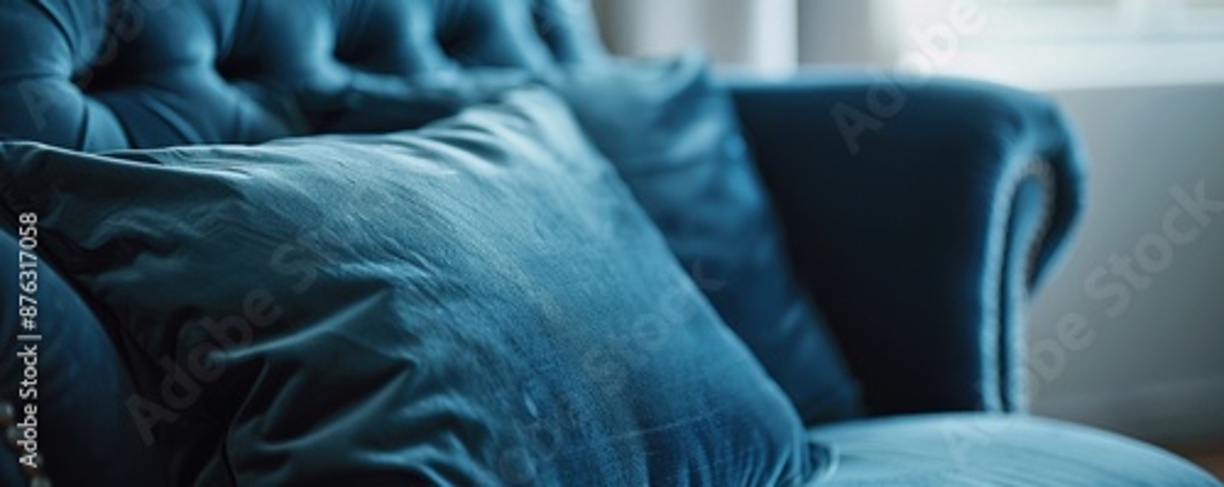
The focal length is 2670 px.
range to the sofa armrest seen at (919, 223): 2.38m
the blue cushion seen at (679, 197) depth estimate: 2.31m
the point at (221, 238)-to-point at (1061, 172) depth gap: 0.62m
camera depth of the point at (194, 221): 1.81m
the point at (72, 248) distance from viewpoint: 1.80m
